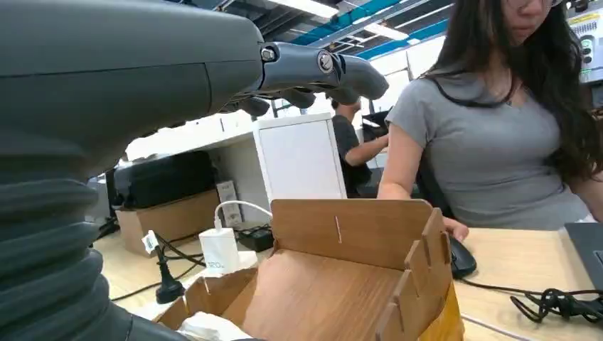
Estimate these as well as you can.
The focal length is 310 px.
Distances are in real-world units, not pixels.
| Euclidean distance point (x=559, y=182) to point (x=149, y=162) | 88.9 centimetres. |
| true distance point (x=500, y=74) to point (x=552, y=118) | 13.7 centimetres. |
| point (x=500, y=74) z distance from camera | 61.0 centimetres. |
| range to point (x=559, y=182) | 64.0 centimetres. |
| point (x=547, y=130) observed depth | 60.1 centimetres. |
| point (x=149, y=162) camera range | 67.6 centimetres. |
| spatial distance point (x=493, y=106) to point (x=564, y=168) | 20.5 centimetres. |
